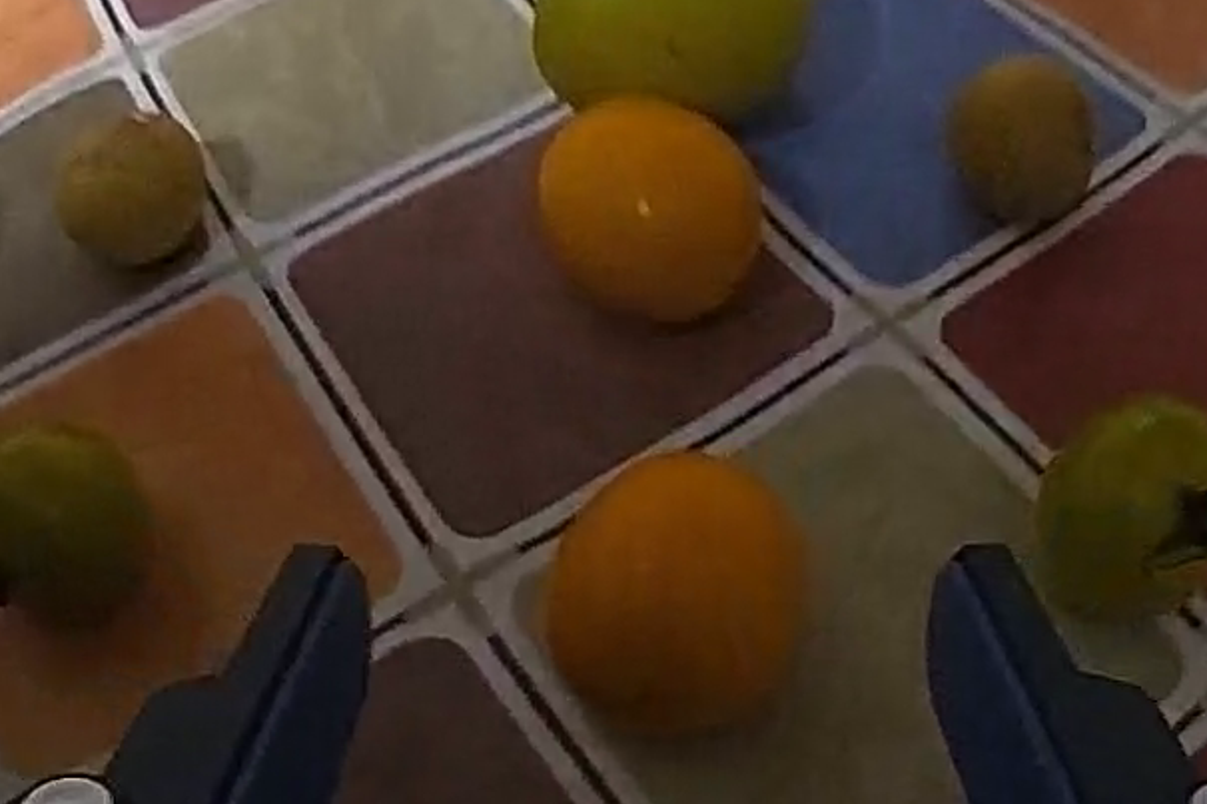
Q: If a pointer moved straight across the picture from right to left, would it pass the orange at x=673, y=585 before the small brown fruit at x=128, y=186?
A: Yes
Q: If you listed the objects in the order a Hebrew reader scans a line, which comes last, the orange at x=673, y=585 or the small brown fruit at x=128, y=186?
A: The small brown fruit
